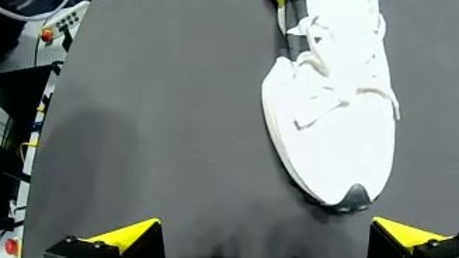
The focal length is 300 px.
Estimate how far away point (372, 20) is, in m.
0.227
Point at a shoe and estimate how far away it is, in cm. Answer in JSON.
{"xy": [330, 100], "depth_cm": 21.6}
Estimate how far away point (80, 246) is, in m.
0.074
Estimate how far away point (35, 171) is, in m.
0.240
